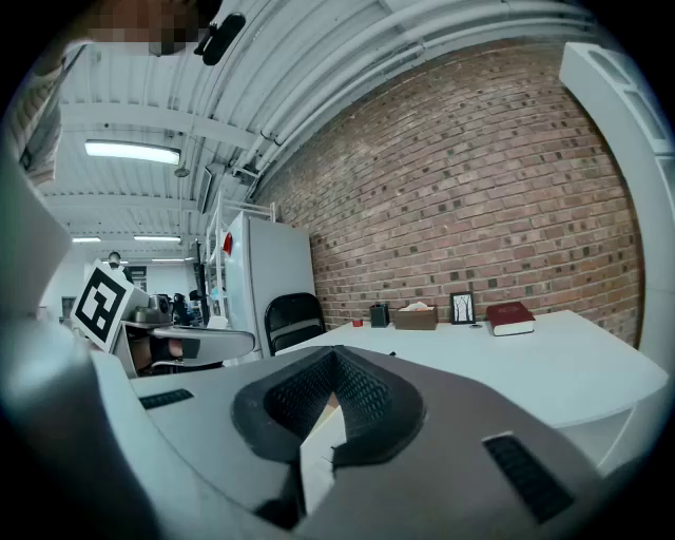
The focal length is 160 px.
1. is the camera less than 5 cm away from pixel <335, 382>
No
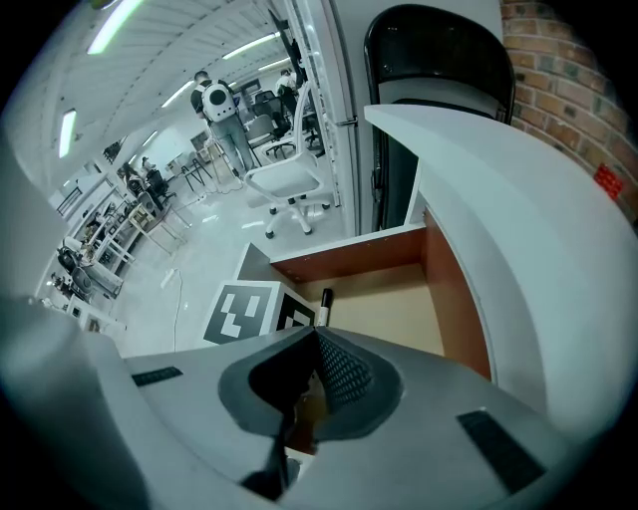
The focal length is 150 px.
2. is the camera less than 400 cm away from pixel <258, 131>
Yes
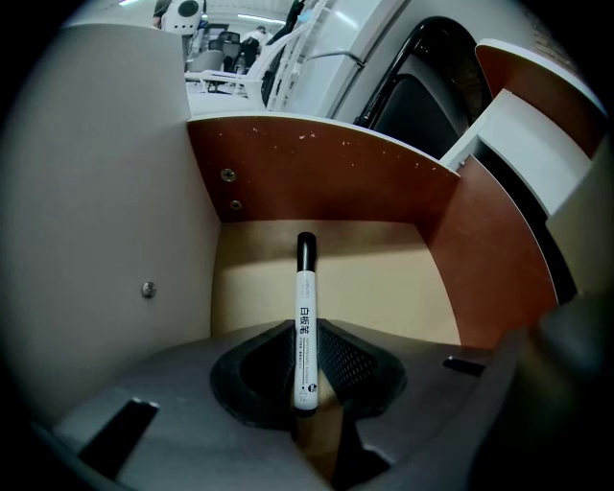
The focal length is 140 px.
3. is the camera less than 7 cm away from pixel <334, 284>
No
